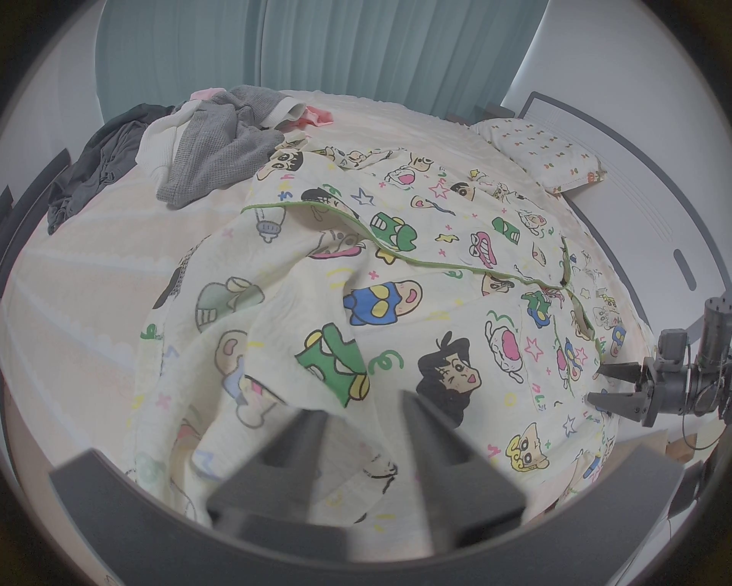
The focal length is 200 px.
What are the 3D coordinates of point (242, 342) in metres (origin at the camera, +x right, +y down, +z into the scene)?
(-0.068, 0.027, 0.098)

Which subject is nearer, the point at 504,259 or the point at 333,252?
the point at 333,252

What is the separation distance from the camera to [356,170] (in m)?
0.22

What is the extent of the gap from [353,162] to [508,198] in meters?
0.29

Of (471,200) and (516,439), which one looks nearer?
(516,439)

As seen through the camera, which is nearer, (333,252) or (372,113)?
(333,252)

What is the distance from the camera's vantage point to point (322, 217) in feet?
0.46

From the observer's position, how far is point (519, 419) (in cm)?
10.6

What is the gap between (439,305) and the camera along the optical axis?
14.2cm

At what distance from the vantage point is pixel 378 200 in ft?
0.65

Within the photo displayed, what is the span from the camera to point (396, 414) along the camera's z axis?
0.10 m

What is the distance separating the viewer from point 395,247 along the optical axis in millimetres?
168

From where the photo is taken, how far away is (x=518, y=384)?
0.399 ft

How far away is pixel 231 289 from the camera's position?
0.353ft

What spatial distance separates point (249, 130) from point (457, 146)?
566 mm

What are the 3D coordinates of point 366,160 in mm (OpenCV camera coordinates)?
(1, -181, 239)

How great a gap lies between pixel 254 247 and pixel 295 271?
1.29 inches

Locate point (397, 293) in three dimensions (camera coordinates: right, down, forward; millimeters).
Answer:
(23, 0, 139)

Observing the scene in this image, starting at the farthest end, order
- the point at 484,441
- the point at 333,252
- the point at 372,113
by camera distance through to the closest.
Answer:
1. the point at 372,113
2. the point at 333,252
3. the point at 484,441

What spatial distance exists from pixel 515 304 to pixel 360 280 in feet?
0.50

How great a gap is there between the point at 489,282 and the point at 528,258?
4.51 inches

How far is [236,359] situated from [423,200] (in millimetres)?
234

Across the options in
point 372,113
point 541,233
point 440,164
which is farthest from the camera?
point 372,113
